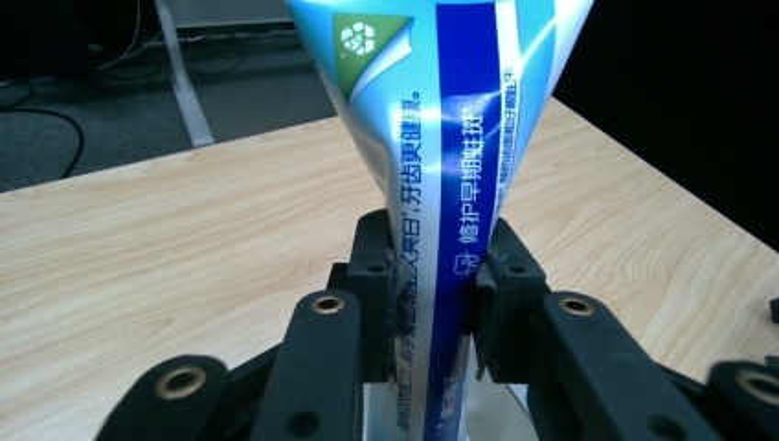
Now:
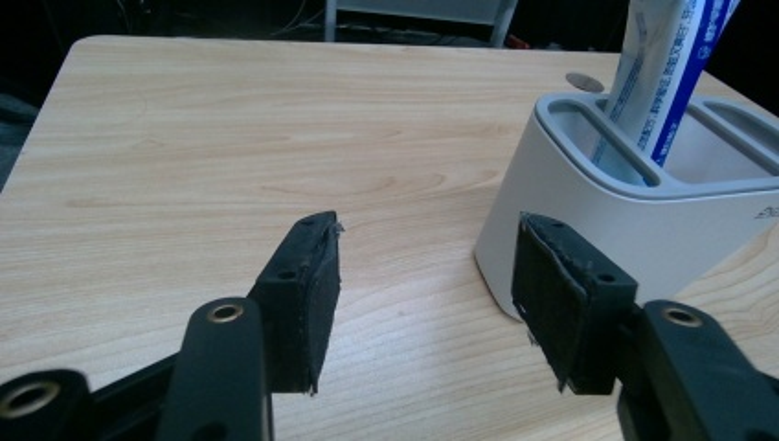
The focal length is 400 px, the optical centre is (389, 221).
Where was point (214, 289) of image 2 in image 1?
out of view
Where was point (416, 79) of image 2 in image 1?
[203, 209]
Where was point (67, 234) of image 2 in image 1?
out of view
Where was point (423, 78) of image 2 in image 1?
[213, 203]
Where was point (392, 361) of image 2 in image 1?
out of view
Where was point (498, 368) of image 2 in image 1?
out of view
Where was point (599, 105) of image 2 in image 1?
hidden
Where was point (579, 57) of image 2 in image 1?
hidden
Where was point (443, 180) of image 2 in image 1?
hidden
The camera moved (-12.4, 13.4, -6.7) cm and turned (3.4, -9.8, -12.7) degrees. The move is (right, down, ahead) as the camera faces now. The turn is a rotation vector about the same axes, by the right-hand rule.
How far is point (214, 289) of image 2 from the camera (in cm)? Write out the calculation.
In image 1: out of view, so can't triangulate
Depth ≈ 22.4 cm
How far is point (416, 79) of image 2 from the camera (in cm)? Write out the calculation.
In image 1: (203, 209)
Lens distortion: small
With the camera's turn undone = (203, 209) rotated by (-3.4, 9.8, 12.7) degrees = (285, 202)
Disparity in x = 285 - 416 = -131 px
Pixels from centre = 285 - 389 = -104 px
Depth = (focal length × move right - pixels from centre × move ahead) / disparity = (400 × (-12.4) - (-104) × (-6.7)) / (-131) = (-4960 - 696.8) / (-131) = -5656.8 / (-131) = 43.2 cm
